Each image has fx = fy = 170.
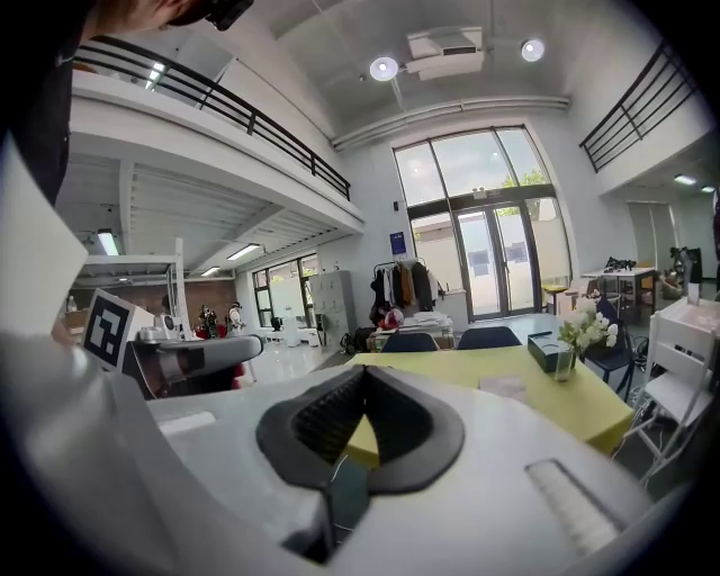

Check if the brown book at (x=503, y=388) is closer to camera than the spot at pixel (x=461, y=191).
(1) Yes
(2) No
(1) Yes
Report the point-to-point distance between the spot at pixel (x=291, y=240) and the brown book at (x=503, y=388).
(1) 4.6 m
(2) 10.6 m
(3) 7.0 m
(1) 4.6 m
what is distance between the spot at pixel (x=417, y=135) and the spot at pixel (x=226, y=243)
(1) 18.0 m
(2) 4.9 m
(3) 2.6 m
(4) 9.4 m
(2) 4.9 m
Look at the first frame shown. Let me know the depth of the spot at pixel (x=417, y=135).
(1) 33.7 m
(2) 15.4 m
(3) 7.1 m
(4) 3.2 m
(4) 3.2 m
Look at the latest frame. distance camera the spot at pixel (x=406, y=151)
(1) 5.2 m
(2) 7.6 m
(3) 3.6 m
(3) 3.6 m
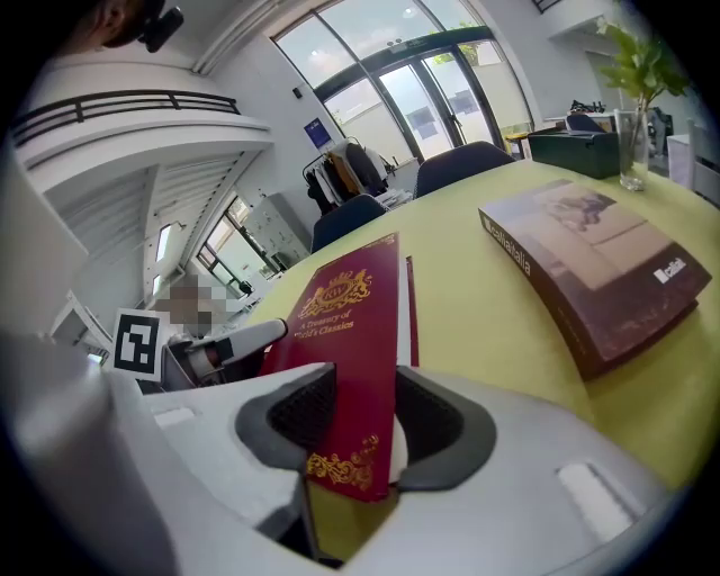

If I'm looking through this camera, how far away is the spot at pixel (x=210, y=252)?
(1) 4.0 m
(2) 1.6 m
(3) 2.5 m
(1) 4.0 m
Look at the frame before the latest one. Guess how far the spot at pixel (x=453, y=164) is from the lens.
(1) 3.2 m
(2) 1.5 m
(1) 3.2 m
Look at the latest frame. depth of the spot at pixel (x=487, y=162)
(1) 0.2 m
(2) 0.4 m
(2) 0.4 m
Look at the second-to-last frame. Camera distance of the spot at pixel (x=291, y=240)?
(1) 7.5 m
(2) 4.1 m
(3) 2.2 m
(2) 4.1 m
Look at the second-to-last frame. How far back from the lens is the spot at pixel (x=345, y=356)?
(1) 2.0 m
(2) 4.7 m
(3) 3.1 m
(3) 3.1 m
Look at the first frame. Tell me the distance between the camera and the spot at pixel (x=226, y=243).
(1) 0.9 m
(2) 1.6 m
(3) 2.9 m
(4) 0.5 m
(3) 2.9 m
